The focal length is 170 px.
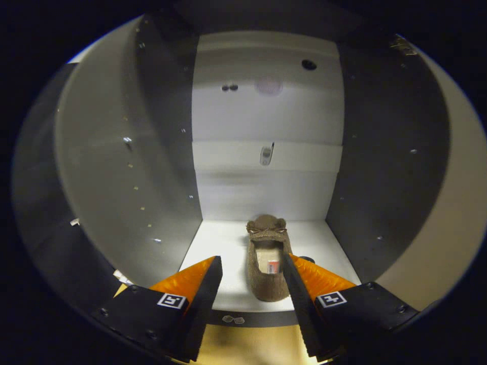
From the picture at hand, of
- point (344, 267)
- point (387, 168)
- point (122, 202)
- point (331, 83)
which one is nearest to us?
point (122, 202)

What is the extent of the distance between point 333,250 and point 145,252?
0.344m

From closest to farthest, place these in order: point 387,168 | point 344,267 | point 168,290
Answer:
1. point 168,290
2. point 387,168
3. point 344,267

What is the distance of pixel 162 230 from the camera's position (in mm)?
223

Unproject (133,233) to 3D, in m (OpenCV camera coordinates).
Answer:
(-0.130, 0.065, 0.154)

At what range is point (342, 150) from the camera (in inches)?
12.85

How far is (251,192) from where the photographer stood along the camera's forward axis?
1.294 ft

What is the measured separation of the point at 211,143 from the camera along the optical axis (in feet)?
1.152

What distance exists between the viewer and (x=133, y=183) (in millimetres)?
166

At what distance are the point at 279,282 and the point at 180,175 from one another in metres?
0.264

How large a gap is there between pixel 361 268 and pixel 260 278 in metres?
0.194

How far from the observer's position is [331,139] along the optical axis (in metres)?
0.325

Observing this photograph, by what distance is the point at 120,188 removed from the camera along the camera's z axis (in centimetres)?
14.2

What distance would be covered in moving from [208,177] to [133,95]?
10.79 inches

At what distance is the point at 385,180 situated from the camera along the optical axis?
0.599ft

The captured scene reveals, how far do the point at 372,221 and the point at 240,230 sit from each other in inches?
11.30

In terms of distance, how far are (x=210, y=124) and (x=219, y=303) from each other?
1.263ft

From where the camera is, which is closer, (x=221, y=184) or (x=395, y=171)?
(x=395, y=171)

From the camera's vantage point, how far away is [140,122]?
0.167 m

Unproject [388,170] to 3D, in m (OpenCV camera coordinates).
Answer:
(0.213, -0.023, 0.177)

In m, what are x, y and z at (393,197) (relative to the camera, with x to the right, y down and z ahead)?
(0.210, 0.021, 0.161)

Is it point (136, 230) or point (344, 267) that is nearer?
point (136, 230)

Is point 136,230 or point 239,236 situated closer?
point 136,230
